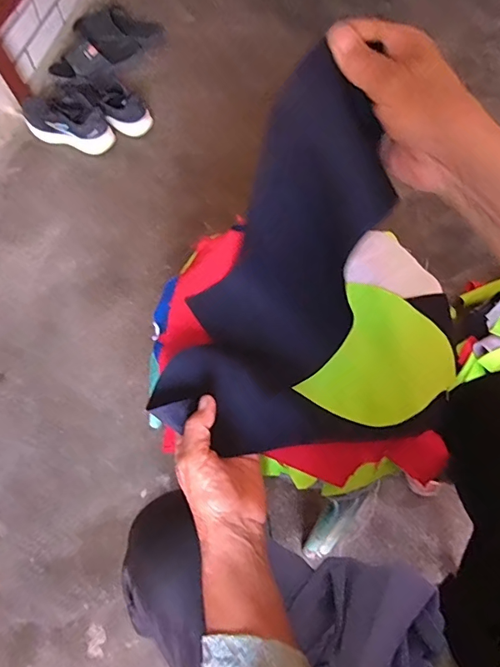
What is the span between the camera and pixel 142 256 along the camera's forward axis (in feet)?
3.438

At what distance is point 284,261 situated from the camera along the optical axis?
1.434 feet

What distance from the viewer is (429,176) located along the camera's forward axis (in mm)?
291

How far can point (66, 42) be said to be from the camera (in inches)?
54.22

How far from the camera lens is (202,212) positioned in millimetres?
1103

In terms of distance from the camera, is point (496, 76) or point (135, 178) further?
point (496, 76)

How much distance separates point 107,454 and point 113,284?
36.7 cm

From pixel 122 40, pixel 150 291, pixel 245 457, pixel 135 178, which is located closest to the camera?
pixel 245 457

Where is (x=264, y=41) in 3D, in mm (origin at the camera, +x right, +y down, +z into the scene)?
(45, -909, 1452)

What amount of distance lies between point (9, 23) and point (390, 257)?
48.15 inches

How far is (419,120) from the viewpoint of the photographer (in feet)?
0.877

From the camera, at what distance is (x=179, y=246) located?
1.060 meters

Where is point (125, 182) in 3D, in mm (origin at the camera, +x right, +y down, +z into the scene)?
(-309, -376, 1159)

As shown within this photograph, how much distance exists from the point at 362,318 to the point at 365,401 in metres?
0.087

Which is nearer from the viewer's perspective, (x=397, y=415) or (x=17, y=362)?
(x=397, y=415)

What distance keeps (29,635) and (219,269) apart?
63.5 cm

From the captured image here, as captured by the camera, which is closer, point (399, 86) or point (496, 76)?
point (399, 86)

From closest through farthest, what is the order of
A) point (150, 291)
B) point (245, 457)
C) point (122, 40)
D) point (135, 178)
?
point (245, 457) < point (150, 291) < point (135, 178) < point (122, 40)

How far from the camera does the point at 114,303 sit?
3.236 feet

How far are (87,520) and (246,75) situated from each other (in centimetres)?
120.1

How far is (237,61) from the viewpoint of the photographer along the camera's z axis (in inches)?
53.66

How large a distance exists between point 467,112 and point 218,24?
4.832ft

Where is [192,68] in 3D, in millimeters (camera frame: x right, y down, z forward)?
(-167, -774, 1365)
